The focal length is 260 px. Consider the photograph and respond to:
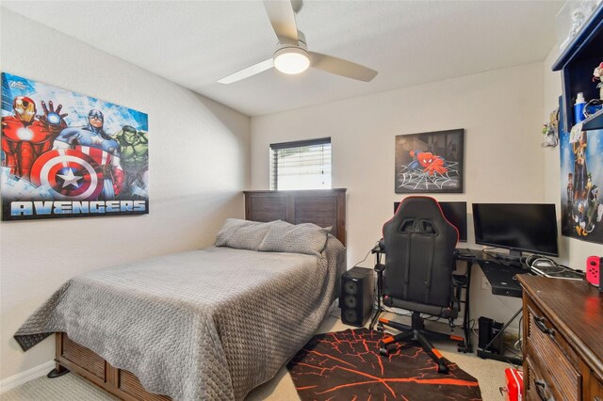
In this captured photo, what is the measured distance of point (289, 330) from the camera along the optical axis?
199cm

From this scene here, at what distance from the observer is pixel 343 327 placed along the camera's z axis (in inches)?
104

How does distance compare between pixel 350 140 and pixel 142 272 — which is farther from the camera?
pixel 350 140

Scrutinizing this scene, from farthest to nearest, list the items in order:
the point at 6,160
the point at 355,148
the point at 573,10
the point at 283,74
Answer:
the point at 355,148
the point at 283,74
the point at 6,160
the point at 573,10

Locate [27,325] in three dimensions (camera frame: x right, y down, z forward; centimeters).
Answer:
(-196, 89, 188)

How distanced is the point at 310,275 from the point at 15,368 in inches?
87.5

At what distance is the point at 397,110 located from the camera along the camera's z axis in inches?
120

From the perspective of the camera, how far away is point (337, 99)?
3354mm

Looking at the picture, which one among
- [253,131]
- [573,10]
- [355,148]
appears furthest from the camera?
[253,131]

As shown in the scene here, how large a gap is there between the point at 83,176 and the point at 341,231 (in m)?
2.63

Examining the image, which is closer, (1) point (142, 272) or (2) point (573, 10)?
(2) point (573, 10)

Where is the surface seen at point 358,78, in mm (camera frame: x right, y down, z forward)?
(449, -962, 2070)

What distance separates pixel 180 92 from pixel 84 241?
1.83 metres

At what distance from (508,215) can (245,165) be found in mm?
3221

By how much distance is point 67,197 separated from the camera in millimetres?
2084

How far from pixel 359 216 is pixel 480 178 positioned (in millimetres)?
1306

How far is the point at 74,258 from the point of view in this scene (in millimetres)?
2131

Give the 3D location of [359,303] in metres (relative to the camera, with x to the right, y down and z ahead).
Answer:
(0.58, 1.04, 2.64)

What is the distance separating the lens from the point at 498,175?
2566 millimetres

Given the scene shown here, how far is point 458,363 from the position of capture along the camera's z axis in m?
2.05

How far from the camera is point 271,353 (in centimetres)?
176

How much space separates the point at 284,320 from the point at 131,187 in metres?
1.91

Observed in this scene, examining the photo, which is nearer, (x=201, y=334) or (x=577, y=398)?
(x=577, y=398)
